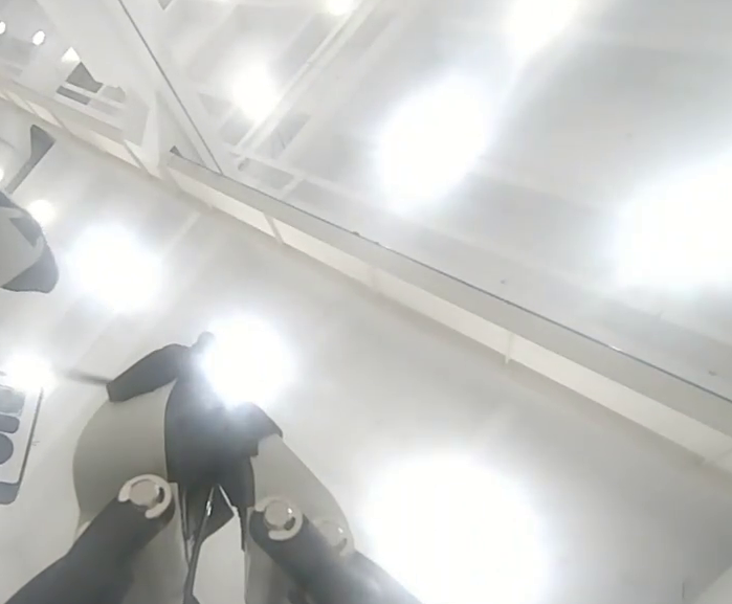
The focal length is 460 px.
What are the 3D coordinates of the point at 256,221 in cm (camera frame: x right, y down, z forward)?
(-125.3, -86.9, 530.3)

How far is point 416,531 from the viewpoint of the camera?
4.243 m

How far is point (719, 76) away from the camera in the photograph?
4486 millimetres

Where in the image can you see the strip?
[198,520]

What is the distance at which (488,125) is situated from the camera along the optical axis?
191.37 inches

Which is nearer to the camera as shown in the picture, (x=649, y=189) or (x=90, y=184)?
(x=649, y=189)

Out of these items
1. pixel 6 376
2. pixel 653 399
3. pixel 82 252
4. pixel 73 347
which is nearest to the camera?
pixel 6 376

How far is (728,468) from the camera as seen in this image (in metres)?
4.080

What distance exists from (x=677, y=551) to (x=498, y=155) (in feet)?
11.079

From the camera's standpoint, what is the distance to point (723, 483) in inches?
162.13

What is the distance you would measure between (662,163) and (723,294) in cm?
103.3

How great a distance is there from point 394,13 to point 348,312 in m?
2.873

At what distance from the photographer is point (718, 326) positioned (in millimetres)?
4090

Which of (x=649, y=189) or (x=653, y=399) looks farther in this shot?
(x=649, y=189)

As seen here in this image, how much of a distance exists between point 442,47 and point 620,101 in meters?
1.547

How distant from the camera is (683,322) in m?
4.142

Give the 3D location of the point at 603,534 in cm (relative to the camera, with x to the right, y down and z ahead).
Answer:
(178.9, 187.8, 410.7)

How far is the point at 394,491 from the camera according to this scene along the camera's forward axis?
4.363 meters
